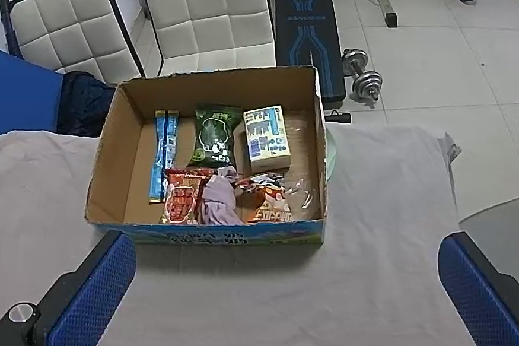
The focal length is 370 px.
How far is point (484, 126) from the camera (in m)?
1.447
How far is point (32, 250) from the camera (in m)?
0.505
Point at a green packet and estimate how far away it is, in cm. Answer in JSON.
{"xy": [217, 121], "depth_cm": 58.8}
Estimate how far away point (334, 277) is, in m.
0.475
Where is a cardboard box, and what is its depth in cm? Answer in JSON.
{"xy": [118, 193], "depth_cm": 53.2}
